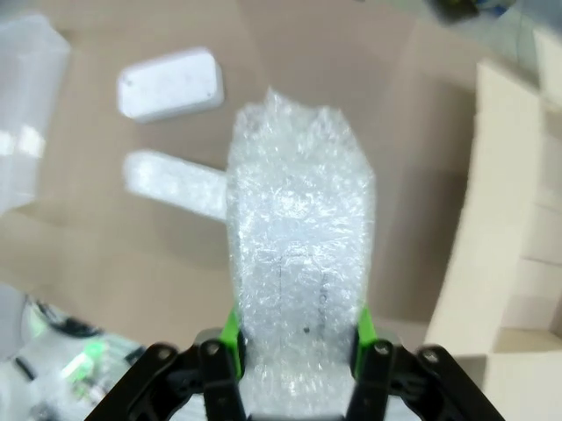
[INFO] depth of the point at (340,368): 118 mm.
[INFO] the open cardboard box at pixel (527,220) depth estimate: 307 mm.
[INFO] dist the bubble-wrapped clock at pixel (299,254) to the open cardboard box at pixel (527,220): 358 mm.
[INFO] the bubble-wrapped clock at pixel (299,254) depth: 106 mm.
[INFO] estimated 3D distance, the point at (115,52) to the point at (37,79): 135 mm.
